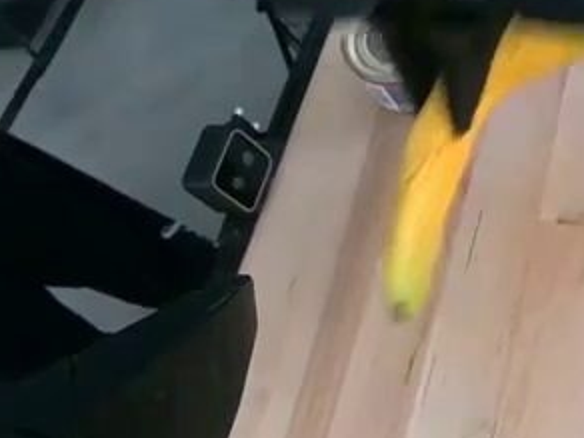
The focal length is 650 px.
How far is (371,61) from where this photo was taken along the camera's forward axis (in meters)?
0.408

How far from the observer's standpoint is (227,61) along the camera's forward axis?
1.835 metres

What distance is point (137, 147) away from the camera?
72.96 inches

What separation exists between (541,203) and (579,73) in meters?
0.092

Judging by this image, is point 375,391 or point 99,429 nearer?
point 99,429

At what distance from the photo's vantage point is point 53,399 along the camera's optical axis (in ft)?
0.235

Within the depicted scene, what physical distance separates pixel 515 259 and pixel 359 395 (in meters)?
0.115

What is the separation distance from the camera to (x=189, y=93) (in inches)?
72.87

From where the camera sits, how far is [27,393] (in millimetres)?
74

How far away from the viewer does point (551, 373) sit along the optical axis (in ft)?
1.035

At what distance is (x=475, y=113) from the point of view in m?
0.305

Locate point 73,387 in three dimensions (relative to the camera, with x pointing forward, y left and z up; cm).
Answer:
(7.4, 2.2, -1.7)

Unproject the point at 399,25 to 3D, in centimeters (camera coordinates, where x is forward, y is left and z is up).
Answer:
(28.9, -4.8, 8.8)

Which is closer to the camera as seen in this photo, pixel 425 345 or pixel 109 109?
pixel 425 345

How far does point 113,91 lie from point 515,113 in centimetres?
177.8

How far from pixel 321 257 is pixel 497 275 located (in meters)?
0.114

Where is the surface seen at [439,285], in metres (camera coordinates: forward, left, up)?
(0.367, -0.084, -0.038)

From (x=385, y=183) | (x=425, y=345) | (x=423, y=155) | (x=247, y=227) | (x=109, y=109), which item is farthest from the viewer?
(x=109, y=109)

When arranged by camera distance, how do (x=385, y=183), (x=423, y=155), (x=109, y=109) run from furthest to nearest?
(x=109, y=109) → (x=385, y=183) → (x=423, y=155)

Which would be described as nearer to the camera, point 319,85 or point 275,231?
point 275,231

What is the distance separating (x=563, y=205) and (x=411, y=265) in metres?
0.111

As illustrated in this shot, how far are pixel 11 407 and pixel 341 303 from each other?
0.329 m

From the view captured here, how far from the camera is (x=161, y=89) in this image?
191.6 cm
